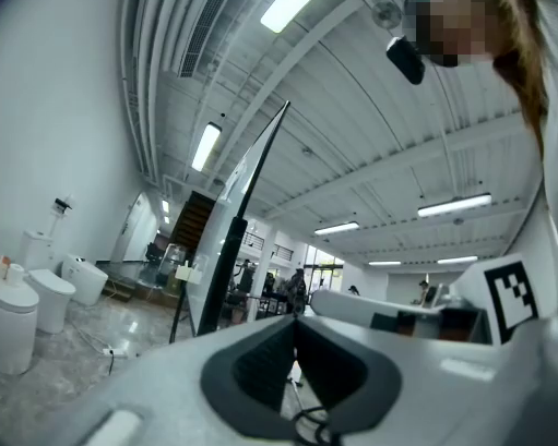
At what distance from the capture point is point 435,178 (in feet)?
5.73

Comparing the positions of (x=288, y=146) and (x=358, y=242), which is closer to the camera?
(x=288, y=146)

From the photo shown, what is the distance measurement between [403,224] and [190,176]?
4.73 metres

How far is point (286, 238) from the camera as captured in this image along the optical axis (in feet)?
14.56

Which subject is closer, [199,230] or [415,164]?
[415,164]

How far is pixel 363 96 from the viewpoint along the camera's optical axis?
1.27 metres

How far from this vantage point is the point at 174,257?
3656mm

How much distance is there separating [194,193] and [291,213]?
2.40 meters

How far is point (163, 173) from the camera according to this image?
10.339 ft

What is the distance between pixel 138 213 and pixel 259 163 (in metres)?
4.92

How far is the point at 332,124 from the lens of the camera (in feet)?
5.47

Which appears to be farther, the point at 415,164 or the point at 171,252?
the point at 171,252

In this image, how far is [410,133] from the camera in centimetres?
140.8

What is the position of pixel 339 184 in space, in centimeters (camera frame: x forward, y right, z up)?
(241.5, 91.4, 59.6)

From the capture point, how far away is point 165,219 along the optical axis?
4.79m

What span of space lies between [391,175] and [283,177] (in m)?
1.70

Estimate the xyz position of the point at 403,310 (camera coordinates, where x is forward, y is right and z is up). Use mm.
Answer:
(80, 79, -55)

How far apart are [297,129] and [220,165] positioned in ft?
4.76

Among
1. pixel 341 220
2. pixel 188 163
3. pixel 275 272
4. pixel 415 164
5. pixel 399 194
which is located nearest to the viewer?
pixel 415 164

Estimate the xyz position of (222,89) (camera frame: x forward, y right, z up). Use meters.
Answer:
(1.537, -0.638, 1.491)

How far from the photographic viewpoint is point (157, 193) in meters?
4.01

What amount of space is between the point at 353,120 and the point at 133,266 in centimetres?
623.6

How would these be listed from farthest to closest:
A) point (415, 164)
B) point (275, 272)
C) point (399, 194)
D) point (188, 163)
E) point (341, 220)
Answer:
point (275, 272) → point (341, 220) → point (188, 163) → point (399, 194) → point (415, 164)
